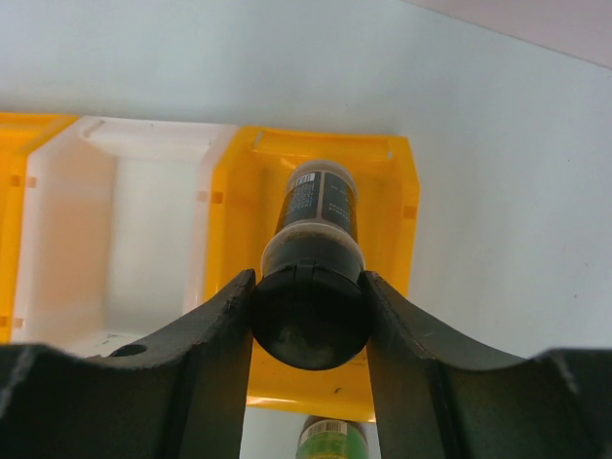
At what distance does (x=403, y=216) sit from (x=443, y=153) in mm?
98

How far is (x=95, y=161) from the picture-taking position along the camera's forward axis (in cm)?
28.9

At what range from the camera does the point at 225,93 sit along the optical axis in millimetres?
304

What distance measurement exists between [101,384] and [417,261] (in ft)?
0.882

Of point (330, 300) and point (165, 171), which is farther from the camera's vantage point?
point (165, 171)

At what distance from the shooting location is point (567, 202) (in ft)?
0.917

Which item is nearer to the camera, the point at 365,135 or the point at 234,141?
the point at 234,141

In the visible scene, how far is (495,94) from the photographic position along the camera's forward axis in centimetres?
28.4

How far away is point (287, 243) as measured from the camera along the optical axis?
13.0cm

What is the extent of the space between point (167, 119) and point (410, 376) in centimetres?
29.6

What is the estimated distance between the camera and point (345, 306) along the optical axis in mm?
111

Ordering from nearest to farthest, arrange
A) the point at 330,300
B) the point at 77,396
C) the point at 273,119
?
the point at 77,396, the point at 330,300, the point at 273,119

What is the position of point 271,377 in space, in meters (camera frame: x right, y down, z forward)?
(-0.021, 0.089, 0.230)

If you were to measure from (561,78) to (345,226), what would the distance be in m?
0.247

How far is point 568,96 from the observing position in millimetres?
278

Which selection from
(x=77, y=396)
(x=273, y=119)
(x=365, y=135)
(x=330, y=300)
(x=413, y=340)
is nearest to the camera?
(x=77, y=396)

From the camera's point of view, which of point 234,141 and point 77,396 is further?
point 234,141

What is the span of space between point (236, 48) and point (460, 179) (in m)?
0.204

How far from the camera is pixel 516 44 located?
0.282 metres

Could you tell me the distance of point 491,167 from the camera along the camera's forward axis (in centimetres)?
28.5

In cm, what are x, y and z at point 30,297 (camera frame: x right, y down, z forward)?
(-17.5, 4.3, 24.2)

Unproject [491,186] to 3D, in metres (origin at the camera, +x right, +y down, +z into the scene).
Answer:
(0.141, -0.033, 0.285)

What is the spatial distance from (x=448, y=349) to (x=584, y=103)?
0.977 feet
